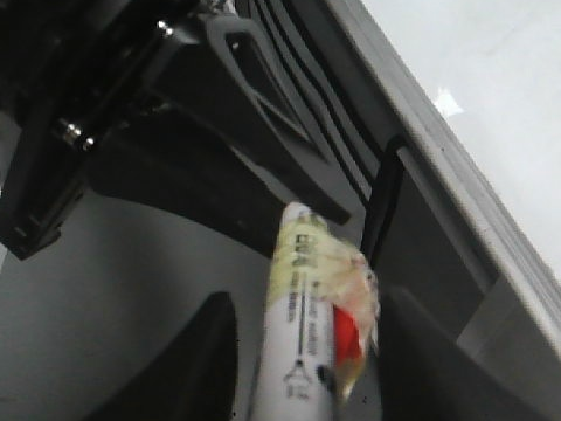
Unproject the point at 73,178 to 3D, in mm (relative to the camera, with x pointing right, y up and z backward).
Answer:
(-68, 11, -194)

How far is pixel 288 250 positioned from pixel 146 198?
0.073 meters

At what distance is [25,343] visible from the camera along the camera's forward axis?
0.959 metres

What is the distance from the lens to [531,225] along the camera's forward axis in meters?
0.273

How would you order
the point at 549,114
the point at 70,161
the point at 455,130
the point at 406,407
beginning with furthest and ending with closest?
the point at 455,130 > the point at 549,114 > the point at 70,161 > the point at 406,407

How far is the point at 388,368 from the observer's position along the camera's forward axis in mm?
103

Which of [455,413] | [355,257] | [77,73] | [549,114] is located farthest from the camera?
[549,114]

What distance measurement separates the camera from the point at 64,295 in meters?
0.969

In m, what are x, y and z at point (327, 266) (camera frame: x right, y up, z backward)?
(0.011, -0.013, -0.130)

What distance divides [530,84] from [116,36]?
215 millimetres

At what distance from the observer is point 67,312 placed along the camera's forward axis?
966 millimetres

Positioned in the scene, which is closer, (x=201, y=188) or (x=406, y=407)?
(x=406, y=407)

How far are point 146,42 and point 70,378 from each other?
901mm

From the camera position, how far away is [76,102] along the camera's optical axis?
0.177 m

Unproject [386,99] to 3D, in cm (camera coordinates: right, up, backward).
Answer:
(6.5, 6.8, -34.7)

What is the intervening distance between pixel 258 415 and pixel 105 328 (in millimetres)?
925

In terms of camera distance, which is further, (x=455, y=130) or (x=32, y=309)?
(x=32, y=309)

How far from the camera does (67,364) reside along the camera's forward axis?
96.1 cm

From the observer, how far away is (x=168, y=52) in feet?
0.525

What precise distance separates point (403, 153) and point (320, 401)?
1.009 ft

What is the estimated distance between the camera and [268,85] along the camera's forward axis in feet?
0.596
